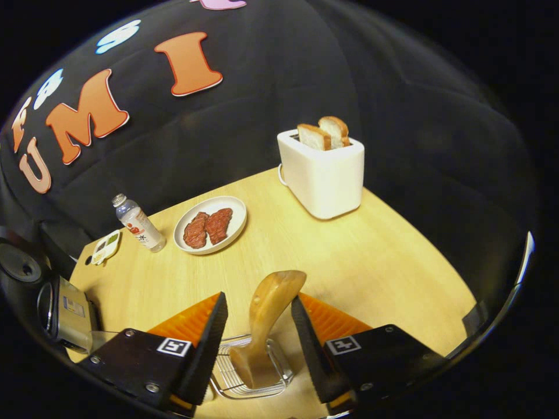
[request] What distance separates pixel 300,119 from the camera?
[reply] 60.3 centimeters
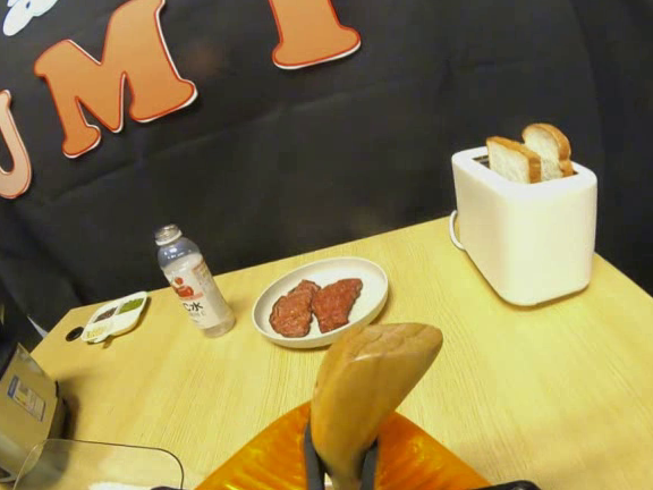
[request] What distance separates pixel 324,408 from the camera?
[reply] 9.3 centimeters
